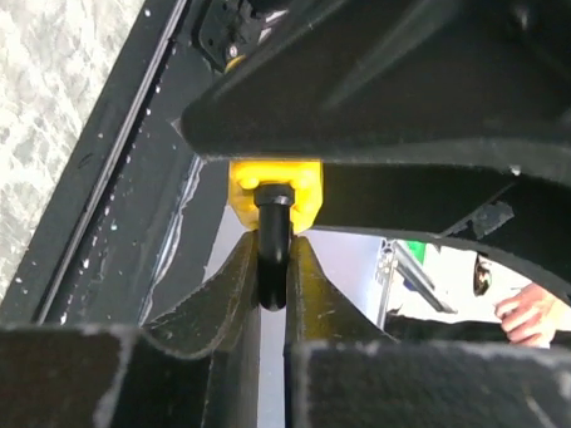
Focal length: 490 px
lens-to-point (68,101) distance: 32 centimetres
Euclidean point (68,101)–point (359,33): 27 centimetres
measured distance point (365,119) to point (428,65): 2 centimetres
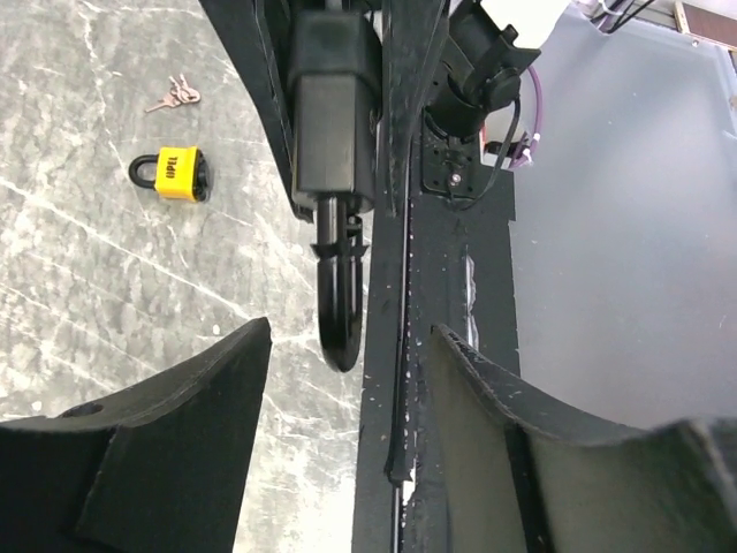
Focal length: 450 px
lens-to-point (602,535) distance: 5 centimetres
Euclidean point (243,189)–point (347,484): 29 centimetres
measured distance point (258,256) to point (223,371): 33 centimetres
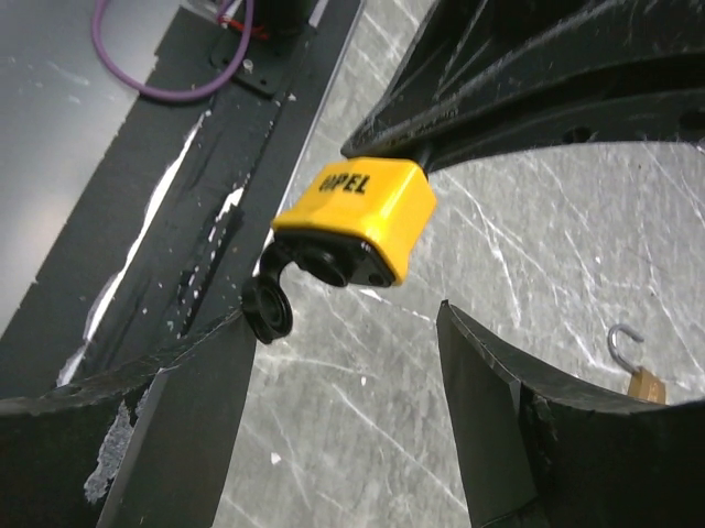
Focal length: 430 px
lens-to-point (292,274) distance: 42 centimetres
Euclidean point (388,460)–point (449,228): 26 centimetres
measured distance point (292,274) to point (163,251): 12 centimetres
